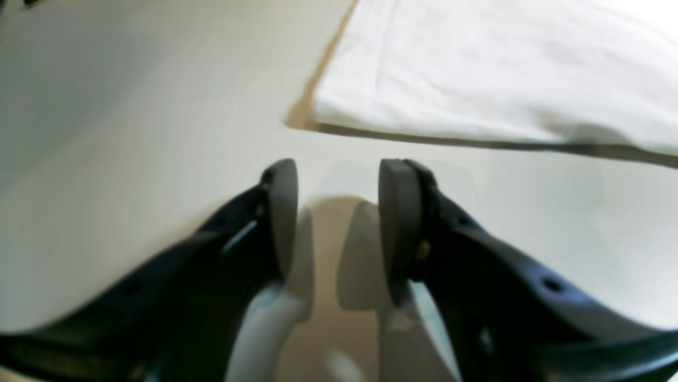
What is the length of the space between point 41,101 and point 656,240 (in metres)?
0.347

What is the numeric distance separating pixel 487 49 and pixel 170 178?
212 millimetres

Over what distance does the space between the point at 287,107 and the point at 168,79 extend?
9.6cm

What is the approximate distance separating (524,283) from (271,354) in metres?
0.077

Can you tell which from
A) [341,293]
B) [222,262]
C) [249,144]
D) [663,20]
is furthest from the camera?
[663,20]

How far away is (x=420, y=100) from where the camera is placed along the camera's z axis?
160mm

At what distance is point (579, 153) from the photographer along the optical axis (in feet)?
0.451

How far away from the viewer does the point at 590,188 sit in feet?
0.410

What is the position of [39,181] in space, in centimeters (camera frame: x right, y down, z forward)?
(-15.3, -0.6, 14.2)

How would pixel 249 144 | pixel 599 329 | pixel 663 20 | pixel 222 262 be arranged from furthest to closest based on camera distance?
pixel 663 20 > pixel 249 144 > pixel 222 262 > pixel 599 329

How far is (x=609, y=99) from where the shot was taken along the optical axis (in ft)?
0.504

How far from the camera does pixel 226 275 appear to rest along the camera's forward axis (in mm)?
72

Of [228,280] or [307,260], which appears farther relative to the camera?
[307,260]

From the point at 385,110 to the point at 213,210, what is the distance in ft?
0.325

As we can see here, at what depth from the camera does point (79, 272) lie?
0.110 m

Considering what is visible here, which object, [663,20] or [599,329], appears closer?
[599,329]

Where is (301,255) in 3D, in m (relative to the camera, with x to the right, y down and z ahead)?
(-0.017, 0.024, 0.113)

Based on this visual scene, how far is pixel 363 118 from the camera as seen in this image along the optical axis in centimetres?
15.0

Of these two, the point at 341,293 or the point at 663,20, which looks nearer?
the point at 341,293

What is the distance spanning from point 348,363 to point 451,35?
223 millimetres

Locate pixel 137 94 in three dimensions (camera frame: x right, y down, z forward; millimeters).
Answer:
(-136, -66, 188)

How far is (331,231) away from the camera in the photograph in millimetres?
118

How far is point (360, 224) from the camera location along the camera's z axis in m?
0.120
